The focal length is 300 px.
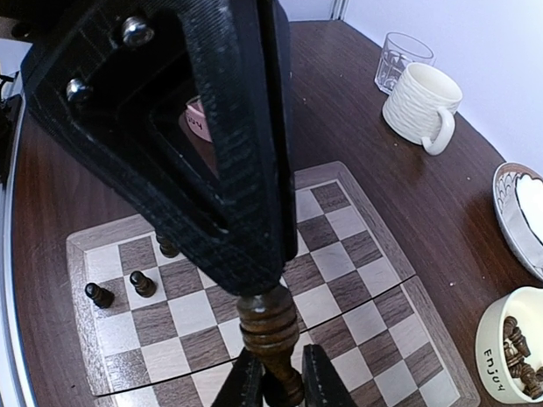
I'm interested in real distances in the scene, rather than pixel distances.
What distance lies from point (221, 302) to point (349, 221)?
0.448 ft

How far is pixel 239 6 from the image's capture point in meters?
0.047

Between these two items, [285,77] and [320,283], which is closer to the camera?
[285,77]

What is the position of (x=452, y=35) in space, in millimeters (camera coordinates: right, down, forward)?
(343, -320, 429)

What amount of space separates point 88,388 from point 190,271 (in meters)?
0.137

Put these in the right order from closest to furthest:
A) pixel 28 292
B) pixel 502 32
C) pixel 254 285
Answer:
pixel 254 285 → pixel 28 292 → pixel 502 32

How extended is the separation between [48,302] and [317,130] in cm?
36.1

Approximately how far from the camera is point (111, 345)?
0.183 m

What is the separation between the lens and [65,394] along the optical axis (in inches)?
6.69

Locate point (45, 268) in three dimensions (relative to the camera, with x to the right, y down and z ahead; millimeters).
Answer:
(-220, 64, 227)

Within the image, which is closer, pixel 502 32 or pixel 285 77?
pixel 285 77

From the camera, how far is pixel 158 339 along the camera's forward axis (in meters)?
0.192

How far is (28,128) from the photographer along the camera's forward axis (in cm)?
32.5

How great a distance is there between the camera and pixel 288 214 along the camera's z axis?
0.250ft

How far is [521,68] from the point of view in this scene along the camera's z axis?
33.6cm

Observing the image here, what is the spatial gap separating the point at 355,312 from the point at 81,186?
302 mm

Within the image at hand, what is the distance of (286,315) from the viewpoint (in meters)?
0.075

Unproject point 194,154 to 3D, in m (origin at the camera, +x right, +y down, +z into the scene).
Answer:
(-0.025, -0.016, 0.094)

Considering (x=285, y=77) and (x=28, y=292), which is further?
(x=28, y=292)

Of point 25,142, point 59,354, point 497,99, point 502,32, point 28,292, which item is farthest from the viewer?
point 497,99

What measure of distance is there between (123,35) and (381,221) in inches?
10.54

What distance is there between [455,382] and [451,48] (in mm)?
551

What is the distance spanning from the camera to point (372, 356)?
201 mm
